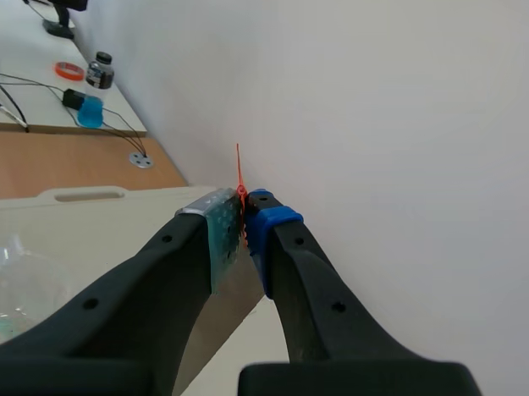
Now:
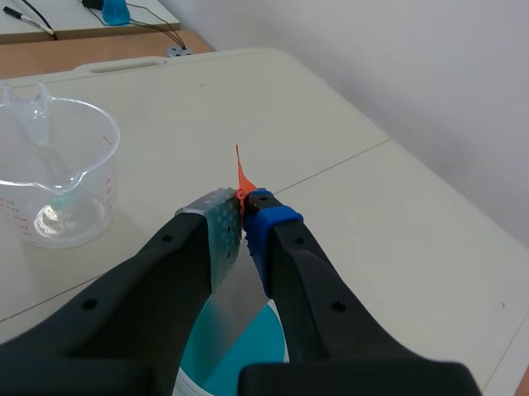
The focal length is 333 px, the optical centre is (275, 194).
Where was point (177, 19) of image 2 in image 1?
[144, 128]
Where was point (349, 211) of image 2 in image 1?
[249, 350]
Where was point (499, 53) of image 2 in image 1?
[383, 230]
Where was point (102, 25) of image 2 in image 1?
[75, 125]
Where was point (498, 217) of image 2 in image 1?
hidden
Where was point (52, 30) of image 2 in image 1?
[25, 124]
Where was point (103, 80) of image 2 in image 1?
[66, 209]
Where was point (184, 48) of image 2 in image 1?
[145, 156]
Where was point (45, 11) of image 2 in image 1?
[24, 105]
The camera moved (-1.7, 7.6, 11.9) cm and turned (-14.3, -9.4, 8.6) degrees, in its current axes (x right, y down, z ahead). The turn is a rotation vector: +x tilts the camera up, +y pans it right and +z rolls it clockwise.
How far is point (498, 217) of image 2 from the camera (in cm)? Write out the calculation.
Match in image 1: hidden, so can't triangulate
Depth by eye ~ 54.3 cm
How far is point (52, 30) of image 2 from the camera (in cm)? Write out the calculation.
Match in image 1: (25, 124)
Lens distortion: too large to triangulate
Depth by eye ~ 78.4 cm
